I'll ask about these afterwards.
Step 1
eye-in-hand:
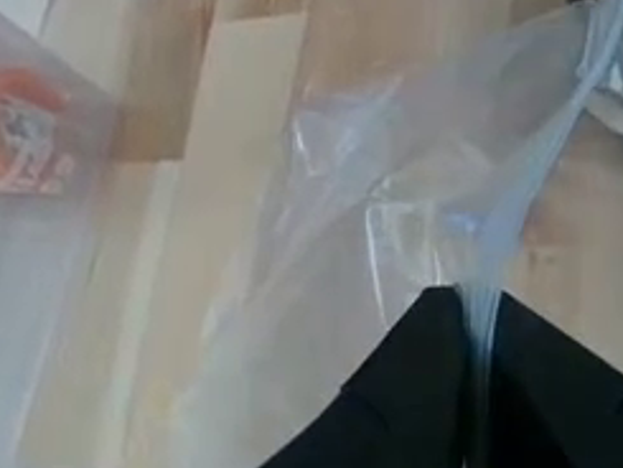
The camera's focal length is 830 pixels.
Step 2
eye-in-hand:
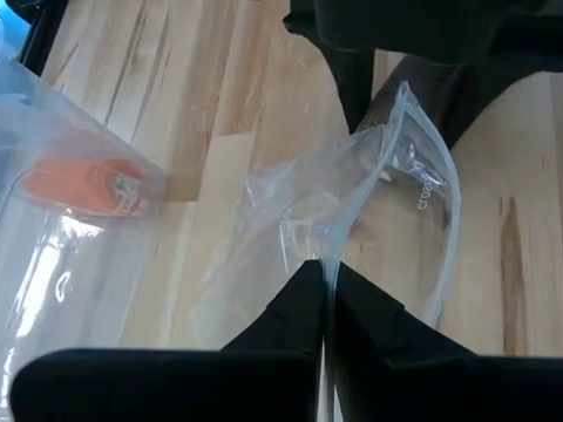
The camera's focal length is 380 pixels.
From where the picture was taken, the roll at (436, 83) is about 18.6 cm away.
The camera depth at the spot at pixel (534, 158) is 19.4 cm.
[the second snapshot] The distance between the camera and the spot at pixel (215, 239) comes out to 26.1 cm.
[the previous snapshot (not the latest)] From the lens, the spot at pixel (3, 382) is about 29.3 cm away.
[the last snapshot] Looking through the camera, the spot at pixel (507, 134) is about 20.4 cm away.
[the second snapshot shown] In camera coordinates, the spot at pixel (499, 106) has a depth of 21.1 cm.
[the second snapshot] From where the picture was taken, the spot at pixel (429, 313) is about 18.9 cm away.
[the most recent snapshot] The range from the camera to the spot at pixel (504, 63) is 13.9 cm.
